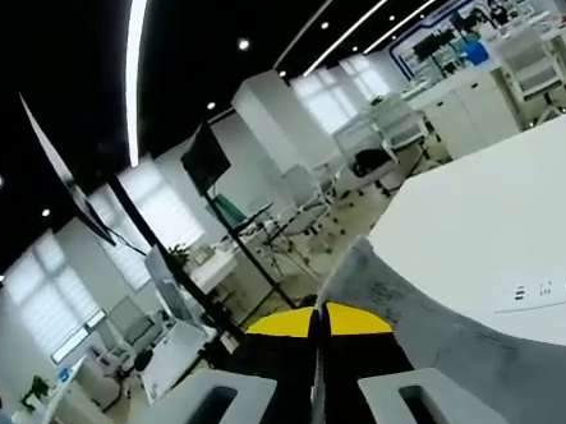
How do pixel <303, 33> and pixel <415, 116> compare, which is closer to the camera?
Comparing how far pixel <303, 33> and pixel <415, 116> are from the camera, the nearer is pixel <415, 116>.
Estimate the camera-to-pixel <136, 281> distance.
The estimated depth of pixel <136, 281> from the camera is 407 centimeters.
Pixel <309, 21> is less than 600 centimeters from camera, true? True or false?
True
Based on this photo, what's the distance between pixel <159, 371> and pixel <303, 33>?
Measured point to point, pixel <159, 371> and pixel <303, 33> are 485 centimeters apart.
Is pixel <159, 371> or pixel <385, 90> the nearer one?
When pixel <159, 371> and pixel <385, 90> are compared by distance to the camera, the closer is pixel <159, 371>.
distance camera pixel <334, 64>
Looking through the camera, pixel <334, 64> is about 520 centimeters away.
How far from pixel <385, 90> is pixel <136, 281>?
Taking depth into account, pixel <136, 281> and pixel <385, 90> are 608 centimeters apart.
